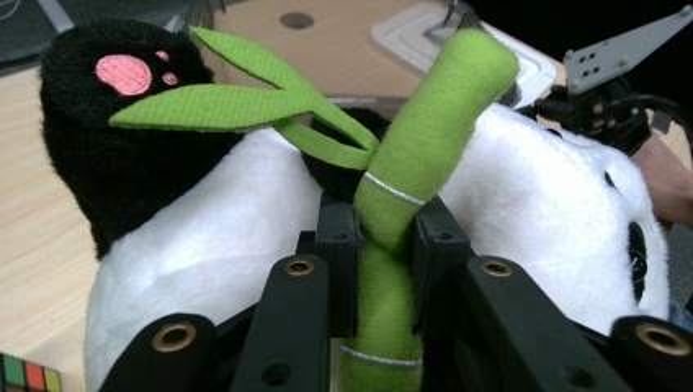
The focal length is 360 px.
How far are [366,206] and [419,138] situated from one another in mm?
21

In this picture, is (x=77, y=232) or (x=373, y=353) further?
(x=77, y=232)

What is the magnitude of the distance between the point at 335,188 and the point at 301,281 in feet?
0.125

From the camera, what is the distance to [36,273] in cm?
26.7

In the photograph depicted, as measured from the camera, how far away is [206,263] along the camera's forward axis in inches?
3.31

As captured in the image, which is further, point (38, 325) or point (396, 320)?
point (38, 325)

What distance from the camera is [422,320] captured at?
0.262 ft

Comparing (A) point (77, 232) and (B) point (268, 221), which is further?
(A) point (77, 232)

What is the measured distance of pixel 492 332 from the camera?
57 mm

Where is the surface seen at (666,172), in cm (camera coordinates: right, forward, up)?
(29.8, 32.8, 2.3)

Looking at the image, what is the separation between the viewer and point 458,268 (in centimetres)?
7.6

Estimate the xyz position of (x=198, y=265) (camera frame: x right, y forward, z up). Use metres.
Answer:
(-0.035, 0.084, -0.016)

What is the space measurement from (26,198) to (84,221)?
0.057 metres

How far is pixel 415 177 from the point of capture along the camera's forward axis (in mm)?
85

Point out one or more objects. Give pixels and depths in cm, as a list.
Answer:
- panda plush (245, 237): 9.0 cm

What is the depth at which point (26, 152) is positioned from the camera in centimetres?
33.1

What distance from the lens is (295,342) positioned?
52 millimetres

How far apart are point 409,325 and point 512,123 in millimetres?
65
